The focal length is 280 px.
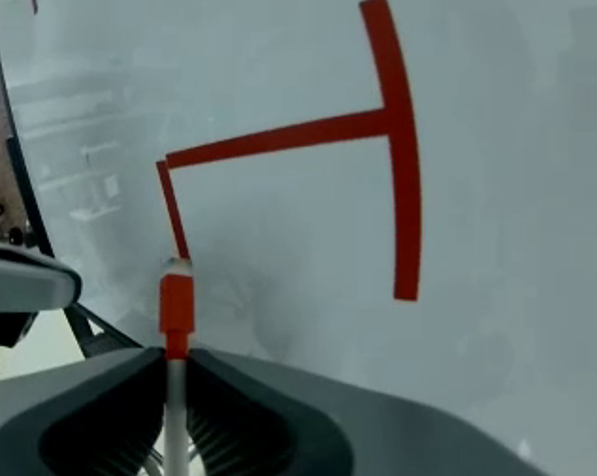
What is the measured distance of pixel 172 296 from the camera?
0.11 m

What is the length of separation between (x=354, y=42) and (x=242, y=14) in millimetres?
54

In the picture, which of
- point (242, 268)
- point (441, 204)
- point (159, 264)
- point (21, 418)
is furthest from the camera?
point (159, 264)

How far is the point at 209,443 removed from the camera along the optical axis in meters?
0.09

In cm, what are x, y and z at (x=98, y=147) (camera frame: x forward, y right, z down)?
(19.1, -16.5, -7.8)

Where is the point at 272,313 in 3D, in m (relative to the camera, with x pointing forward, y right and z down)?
(0.177, -0.015, 0.046)

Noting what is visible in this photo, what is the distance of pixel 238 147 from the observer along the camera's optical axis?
140mm

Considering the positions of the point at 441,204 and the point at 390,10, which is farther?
the point at 441,204

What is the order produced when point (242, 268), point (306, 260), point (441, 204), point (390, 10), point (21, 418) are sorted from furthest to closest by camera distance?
point (242, 268), point (306, 260), point (441, 204), point (390, 10), point (21, 418)

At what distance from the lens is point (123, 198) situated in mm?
202

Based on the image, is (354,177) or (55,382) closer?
(55,382)

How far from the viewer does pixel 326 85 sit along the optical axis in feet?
0.37

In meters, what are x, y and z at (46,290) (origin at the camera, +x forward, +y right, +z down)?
(0.131, -0.154, 0.040)

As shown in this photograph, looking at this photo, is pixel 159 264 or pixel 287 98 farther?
pixel 159 264

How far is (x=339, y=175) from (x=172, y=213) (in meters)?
0.12

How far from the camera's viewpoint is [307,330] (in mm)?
170

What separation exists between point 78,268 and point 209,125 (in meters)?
0.33

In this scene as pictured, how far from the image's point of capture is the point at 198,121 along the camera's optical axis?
14.3 cm

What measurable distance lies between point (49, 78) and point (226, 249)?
26.5cm

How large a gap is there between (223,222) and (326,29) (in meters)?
0.11

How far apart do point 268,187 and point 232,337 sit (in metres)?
0.12

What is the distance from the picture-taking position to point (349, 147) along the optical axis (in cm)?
12.0

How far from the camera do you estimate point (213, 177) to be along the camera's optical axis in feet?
0.51
